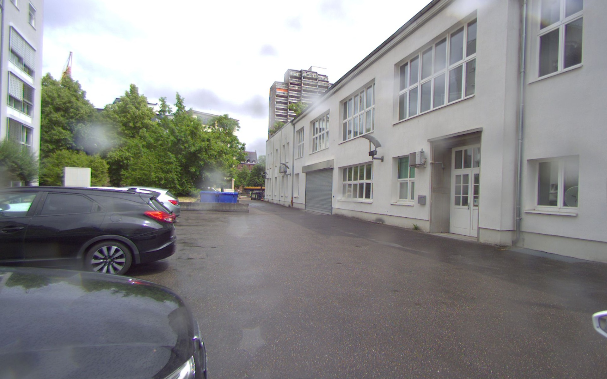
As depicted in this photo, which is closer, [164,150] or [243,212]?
[243,212]

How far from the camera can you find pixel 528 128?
8.99 m

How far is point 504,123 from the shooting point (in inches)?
365

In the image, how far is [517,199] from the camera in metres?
9.21

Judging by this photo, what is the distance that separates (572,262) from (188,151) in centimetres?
2533

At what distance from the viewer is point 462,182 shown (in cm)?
1165

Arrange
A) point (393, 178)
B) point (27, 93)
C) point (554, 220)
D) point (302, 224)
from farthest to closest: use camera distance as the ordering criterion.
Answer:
point (27, 93)
point (393, 178)
point (302, 224)
point (554, 220)

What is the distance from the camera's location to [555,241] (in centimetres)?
827

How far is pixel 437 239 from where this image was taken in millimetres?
10024

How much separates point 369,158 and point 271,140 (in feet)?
87.8

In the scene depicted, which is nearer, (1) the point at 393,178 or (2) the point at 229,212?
(1) the point at 393,178

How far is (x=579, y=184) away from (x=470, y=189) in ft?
12.1

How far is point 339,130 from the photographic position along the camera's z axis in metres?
21.1

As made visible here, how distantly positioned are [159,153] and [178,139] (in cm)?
188

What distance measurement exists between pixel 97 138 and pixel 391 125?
34788mm

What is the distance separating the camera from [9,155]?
12.2 metres

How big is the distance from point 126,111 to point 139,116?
1447mm

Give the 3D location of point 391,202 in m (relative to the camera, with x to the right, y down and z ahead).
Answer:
(4.02, 0.49, 14.65)

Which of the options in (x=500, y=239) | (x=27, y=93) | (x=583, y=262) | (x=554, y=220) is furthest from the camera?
(x=27, y=93)

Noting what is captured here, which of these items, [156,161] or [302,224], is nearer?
[302,224]

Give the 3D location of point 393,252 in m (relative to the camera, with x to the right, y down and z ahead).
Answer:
(4.14, 2.76, 14.66)

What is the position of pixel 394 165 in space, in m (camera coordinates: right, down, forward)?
(4.21, -1.21, 14.87)

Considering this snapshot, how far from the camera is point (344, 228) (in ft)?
41.7
